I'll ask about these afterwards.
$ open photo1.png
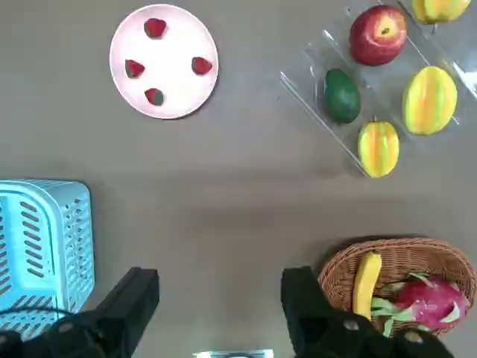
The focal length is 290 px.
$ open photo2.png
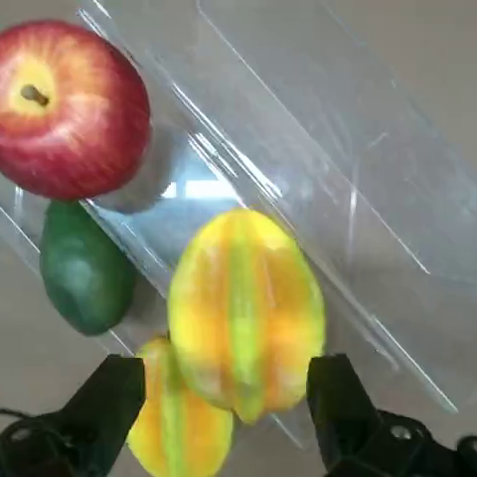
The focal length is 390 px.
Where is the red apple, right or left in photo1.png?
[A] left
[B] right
B
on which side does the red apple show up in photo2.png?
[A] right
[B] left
B
